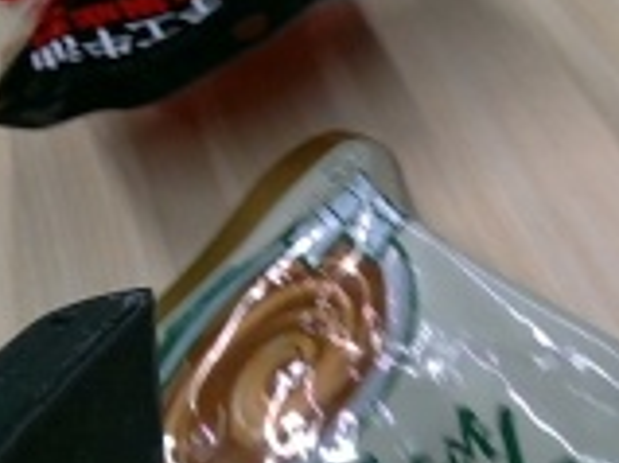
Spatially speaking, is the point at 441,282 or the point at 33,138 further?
the point at 33,138

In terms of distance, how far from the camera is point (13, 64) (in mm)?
210

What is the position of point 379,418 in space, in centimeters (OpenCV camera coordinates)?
(1.4, 3.7, 16.5)

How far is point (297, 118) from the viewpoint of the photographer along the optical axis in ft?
0.787

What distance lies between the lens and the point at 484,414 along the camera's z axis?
16.0 centimetres

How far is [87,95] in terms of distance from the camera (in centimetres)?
20.2

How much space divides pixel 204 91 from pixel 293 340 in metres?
0.105

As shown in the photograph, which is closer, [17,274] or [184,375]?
[184,375]

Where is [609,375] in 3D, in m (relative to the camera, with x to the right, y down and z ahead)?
(0.057, 0.027, 0.154)

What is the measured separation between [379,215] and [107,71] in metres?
0.071

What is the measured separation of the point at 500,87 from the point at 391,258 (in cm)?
7.7

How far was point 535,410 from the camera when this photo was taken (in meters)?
0.157

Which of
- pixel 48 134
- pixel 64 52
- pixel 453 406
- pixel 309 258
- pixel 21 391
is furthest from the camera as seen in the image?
pixel 48 134

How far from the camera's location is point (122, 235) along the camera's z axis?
0.756 feet

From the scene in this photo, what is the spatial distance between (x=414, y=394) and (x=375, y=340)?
1.4cm

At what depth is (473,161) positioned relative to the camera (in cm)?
21.6

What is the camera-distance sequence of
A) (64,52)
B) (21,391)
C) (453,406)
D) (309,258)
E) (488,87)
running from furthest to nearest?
(488,87), (64,52), (309,258), (453,406), (21,391)

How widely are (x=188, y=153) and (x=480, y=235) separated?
0.286 feet

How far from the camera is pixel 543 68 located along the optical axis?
22.8 cm

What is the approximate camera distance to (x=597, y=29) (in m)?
0.232

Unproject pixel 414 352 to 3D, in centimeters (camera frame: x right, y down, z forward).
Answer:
(2.1, 2.4, 16.8)

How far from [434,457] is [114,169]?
5.15 inches

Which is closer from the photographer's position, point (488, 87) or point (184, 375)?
point (184, 375)
